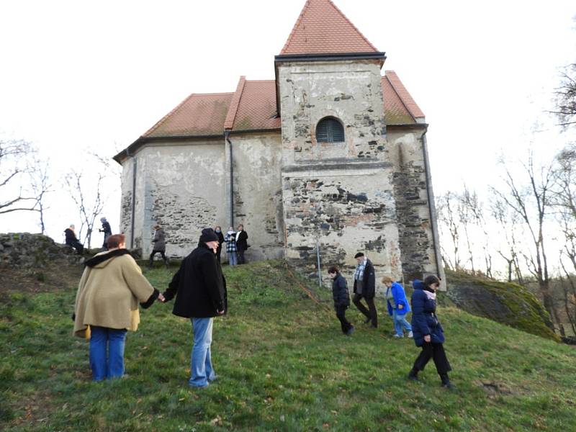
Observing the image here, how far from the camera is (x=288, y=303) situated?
10.1 metres

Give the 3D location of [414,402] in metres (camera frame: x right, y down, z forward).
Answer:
(1.70, 2.52, 5.26)

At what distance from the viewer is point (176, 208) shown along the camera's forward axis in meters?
16.1

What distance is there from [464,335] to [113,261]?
8342mm

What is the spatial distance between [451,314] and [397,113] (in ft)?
30.0

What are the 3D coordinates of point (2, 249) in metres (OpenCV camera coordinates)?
(-8.31, 0.97, 11.35)

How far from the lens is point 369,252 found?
12047 mm

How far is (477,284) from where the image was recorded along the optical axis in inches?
609

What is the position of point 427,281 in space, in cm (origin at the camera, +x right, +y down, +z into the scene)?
(212, 100, 594)

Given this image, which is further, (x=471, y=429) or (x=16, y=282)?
(x=16, y=282)

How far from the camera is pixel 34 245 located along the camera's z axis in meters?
12.0

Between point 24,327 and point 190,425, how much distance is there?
4147 mm

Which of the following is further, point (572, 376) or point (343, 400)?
point (572, 376)

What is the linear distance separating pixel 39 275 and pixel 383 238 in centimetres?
986

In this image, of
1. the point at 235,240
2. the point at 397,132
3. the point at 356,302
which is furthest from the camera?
the point at 397,132

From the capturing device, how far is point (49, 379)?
4742 millimetres

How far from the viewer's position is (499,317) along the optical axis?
555 inches

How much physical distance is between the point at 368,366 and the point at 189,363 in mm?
2909

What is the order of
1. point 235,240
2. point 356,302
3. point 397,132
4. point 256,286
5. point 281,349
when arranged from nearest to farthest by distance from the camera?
point 281,349 → point 356,302 → point 256,286 → point 235,240 → point 397,132

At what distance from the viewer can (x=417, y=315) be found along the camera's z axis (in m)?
5.80

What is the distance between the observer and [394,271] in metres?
12.0

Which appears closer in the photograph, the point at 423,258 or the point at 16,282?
the point at 16,282

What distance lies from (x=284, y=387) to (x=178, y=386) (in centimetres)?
141
